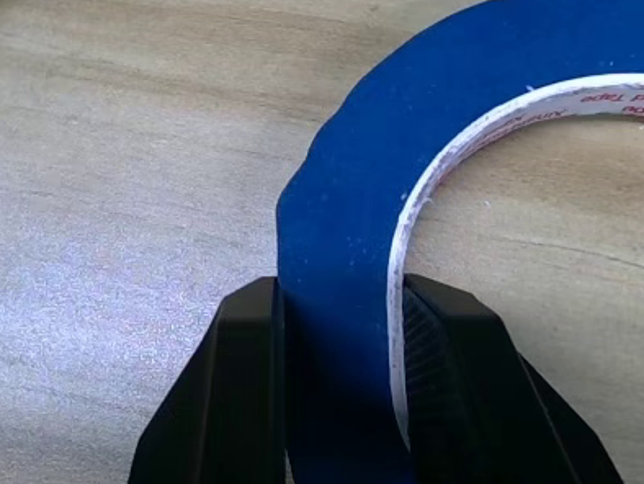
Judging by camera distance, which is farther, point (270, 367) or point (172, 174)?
point (172, 174)

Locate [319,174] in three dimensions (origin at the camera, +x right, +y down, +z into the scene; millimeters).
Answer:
(0, -10, 99)

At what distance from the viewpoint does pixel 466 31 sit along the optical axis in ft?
0.34

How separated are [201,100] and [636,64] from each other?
2.78 inches

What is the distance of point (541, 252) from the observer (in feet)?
0.37

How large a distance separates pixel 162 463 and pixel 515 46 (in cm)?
7.9

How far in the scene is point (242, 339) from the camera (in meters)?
0.08

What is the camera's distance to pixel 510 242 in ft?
0.37

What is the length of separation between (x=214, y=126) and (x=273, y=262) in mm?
27

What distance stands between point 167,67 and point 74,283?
42 mm

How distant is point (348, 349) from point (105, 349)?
0.04 metres

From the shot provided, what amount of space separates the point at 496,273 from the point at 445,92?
0.105ft

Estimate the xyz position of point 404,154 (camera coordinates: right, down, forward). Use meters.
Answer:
(0.012, -0.013, 0.099)

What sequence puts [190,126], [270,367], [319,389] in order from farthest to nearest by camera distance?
[190,126]
[319,389]
[270,367]

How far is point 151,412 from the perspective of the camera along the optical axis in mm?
104

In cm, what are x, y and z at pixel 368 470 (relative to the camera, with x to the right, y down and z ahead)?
(0.6, 3.2, 9.1)

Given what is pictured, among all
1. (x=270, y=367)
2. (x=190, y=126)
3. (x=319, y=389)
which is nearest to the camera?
(x=270, y=367)

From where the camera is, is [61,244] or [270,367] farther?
[61,244]

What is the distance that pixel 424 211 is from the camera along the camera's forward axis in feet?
0.37

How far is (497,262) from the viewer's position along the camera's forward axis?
0.11 metres

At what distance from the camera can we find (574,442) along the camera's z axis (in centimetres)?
7.0

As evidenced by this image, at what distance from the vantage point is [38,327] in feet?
0.35
